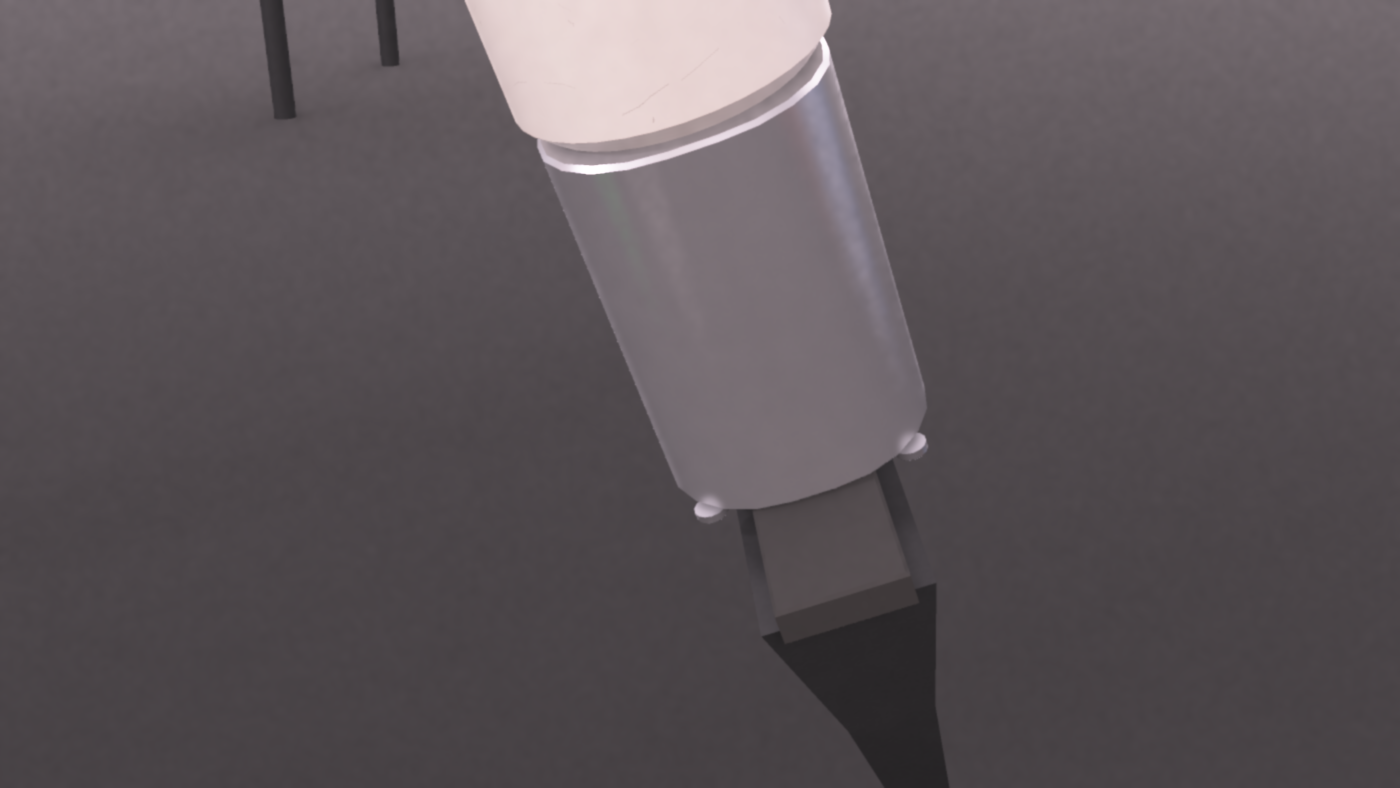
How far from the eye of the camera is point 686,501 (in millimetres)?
884

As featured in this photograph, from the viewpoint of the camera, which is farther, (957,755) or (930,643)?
(957,755)

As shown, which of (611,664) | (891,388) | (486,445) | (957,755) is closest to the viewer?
(891,388)

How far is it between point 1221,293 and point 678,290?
1108mm

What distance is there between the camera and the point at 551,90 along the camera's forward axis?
0.18m

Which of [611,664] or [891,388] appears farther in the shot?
[611,664]

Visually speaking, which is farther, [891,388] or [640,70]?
[891,388]

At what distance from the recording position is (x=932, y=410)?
1004 millimetres

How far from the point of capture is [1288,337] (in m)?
1.12

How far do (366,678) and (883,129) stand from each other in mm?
1236

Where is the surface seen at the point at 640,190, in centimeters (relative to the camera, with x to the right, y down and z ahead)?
(-0.7, -2.5, 18.8)

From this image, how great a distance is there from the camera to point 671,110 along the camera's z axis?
0.18 m

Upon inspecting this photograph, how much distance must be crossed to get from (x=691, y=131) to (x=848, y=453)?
53mm

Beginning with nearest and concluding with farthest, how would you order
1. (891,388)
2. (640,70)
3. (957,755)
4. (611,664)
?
(640,70) < (891,388) < (957,755) < (611,664)

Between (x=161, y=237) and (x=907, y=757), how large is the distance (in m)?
1.31

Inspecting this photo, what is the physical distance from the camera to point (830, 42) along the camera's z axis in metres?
2.40

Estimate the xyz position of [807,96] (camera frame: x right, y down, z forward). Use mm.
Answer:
(13, -37, 188)

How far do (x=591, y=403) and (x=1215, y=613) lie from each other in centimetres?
44.0

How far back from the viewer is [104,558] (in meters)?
0.83

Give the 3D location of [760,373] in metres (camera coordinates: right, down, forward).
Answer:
(0.008, -0.003, 0.203)

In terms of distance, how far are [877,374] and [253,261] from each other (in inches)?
47.96

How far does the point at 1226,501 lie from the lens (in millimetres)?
871

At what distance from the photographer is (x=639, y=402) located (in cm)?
102.5
